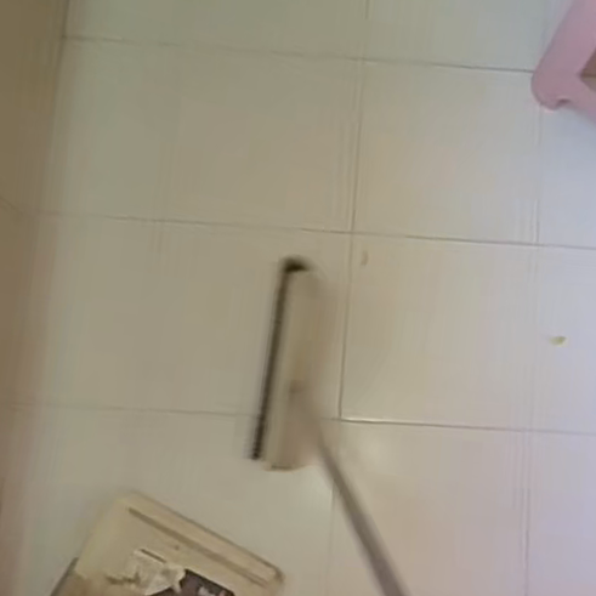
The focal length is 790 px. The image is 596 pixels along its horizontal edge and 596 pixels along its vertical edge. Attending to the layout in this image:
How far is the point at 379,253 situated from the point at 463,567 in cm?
49.9

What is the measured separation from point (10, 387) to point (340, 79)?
0.68 meters

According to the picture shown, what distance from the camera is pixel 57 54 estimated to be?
4.336 ft

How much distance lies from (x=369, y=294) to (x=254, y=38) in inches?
17.97

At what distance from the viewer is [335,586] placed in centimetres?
115.4

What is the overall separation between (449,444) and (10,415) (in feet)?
2.10

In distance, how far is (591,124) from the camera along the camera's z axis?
4.024 feet

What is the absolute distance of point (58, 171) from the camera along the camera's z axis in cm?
130.7

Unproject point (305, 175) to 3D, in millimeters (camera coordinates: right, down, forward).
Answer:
(18, -190, 1266)

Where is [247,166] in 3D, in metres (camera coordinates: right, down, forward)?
(-0.072, -0.203, 1.280)

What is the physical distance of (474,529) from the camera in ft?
3.76

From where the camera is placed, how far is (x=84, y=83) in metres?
1.32

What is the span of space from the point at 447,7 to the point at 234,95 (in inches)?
14.78

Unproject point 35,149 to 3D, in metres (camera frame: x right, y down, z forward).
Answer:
(-0.397, -0.226, 1.332)

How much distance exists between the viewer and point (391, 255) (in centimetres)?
123.7

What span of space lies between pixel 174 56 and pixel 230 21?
10.8 centimetres

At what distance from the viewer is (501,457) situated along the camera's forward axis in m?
1.14

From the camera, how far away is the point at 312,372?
1071 millimetres
